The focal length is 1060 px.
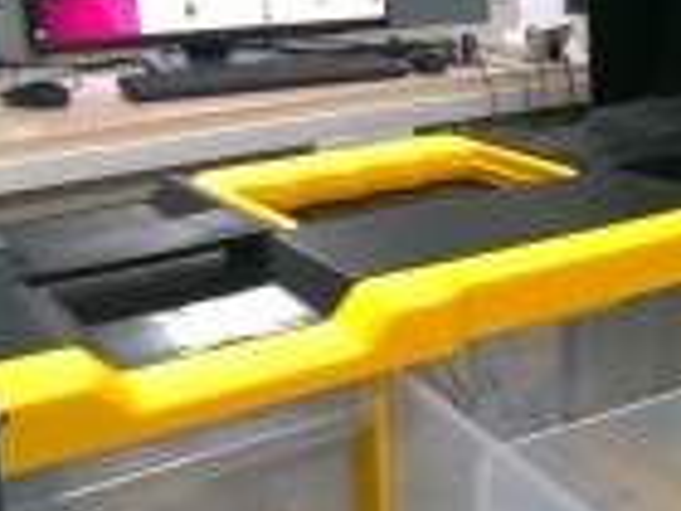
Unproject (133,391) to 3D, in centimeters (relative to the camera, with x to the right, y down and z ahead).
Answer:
(-4.2, 2.8, 21.6)

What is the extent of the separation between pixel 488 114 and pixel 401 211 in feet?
4.47

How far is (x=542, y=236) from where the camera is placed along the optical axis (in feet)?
0.91

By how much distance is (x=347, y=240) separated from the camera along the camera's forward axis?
27.8 centimetres

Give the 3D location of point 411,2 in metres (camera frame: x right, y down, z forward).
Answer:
(0.267, -0.922, 4.002)

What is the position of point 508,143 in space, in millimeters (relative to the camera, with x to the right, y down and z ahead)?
(62, -40, 390)

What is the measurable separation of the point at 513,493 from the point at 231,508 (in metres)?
0.07

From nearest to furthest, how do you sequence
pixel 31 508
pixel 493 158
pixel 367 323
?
pixel 31 508, pixel 367 323, pixel 493 158

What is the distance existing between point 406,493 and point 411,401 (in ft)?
0.09

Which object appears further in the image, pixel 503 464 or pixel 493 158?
pixel 493 158

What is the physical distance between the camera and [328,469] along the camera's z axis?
9.88 inches

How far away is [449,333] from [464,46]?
5.233ft

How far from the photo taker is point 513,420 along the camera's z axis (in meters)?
0.29

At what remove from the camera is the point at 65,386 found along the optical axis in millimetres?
207

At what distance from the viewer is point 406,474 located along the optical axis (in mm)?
248

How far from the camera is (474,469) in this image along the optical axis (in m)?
0.22

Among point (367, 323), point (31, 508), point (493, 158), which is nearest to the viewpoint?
point (31, 508)

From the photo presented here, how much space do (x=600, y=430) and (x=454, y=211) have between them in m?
0.09

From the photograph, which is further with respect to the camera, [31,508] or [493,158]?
[493,158]

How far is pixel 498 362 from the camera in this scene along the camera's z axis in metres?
0.28

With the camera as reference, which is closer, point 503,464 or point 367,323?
point 503,464

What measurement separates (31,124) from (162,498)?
4.231 feet

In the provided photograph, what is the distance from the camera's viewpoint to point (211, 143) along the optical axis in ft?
4.57
